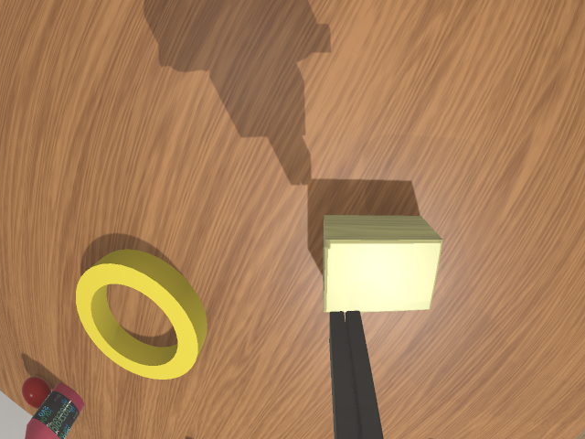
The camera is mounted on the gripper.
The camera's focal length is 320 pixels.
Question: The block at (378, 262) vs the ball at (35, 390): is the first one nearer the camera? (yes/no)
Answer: Yes.

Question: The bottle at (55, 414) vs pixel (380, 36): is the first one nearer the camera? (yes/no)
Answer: No.

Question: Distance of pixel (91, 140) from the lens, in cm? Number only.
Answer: 19.1

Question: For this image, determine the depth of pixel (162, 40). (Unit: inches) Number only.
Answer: 6.6

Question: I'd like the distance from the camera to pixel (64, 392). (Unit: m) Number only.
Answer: 0.278

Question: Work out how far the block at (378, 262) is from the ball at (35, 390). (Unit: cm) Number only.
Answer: 41.8

